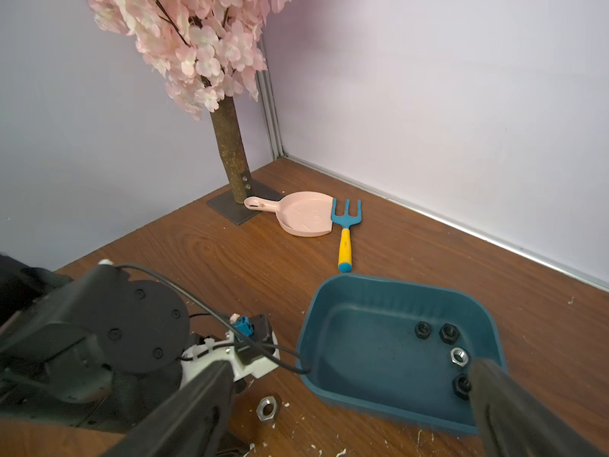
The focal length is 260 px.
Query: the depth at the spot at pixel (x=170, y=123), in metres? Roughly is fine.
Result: 0.67 m.
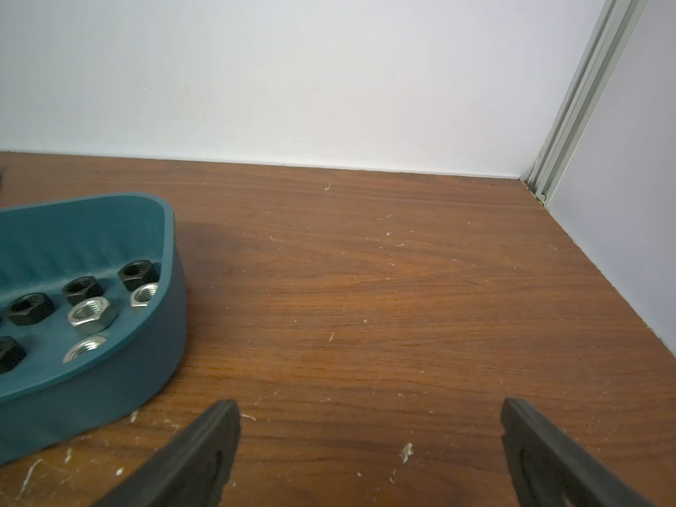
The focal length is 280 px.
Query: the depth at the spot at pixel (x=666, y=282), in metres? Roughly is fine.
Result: 0.26 m.
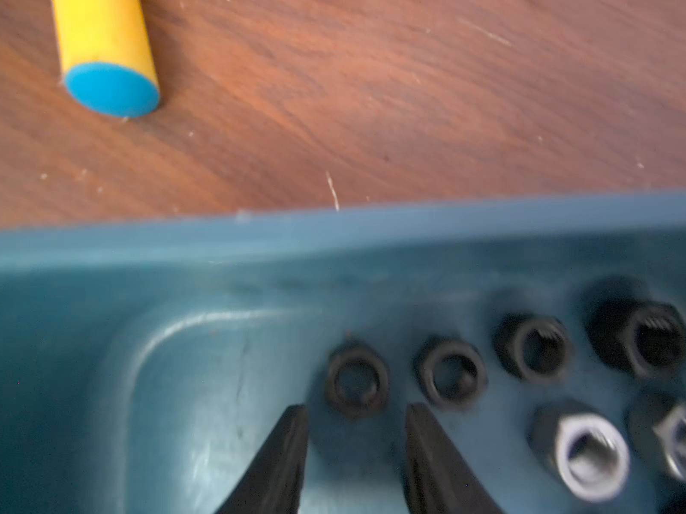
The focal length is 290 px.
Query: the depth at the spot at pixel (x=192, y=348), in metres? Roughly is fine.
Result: 0.11 m.
